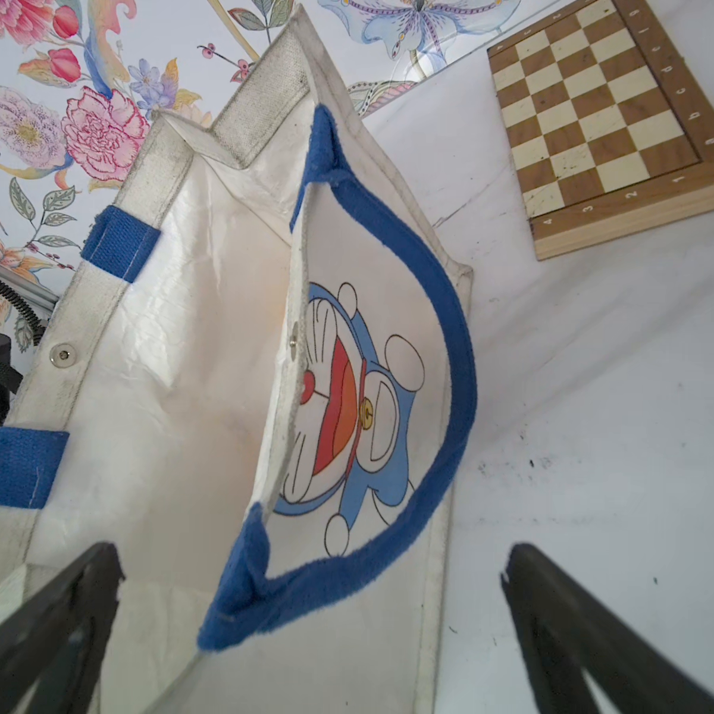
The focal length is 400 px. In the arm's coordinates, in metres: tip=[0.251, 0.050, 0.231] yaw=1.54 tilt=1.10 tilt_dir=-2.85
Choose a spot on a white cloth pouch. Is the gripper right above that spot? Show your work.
White cloth pouch: pixel (249, 380)
Spot straight below the gripper: (495, 590)
Error right in the image: about -0.156 m
Error up in the image: about 0.146 m
Image right, in the arm's axes = (cos(yaw), sin(yaw)) = (cos(1.54), sin(1.54)) = (0.031, 1.000)
Image up, in the arm's axes = (-sin(yaw), cos(yaw)) = (-1.000, 0.031)
Move = error right * image right + error up * image up = -0.156 * (0.031, 1.000) + 0.146 * (-1.000, 0.031) = (-0.151, -0.151) m
Target = tip + move = (0.251, 0.050) + (-0.151, -0.151) = (0.100, -0.101) m
Distance to move = sqrt((-0.151)^2 + (-0.151)^2) = 0.214 m
Lined up (within 0.02 m)? 0.214 >= 0.02, so no
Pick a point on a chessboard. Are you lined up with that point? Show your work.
Chessboard: pixel (626, 157)
Spot straight below the gripper: (495, 590)
Error right in the image: about 0.152 m
Error up in the image: about 0.253 m
Image right, in the arm's axes = (cos(yaw), sin(yaw)) = (cos(1.54), sin(1.54)) = (0.031, 1.000)
Image up, in the arm's axes = (-sin(yaw), cos(yaw)) = (-1.000, 0.031)
Move = error right * image right + error up * image up = 0.152 * (0.031, 1.000) + 0.253 * (-1.000, 0.031) = (-0.248, 0.160) m
Target = tip + move = (0.251, 0.050) + (-0.248, 0.160) = (0.003, 0.210) m
Distance to move = sqrt((-0.248)^2 + 0.160^2) = 0.295 m
Lined up (within 0.02 m)? 0.295 >= 0.02, so no
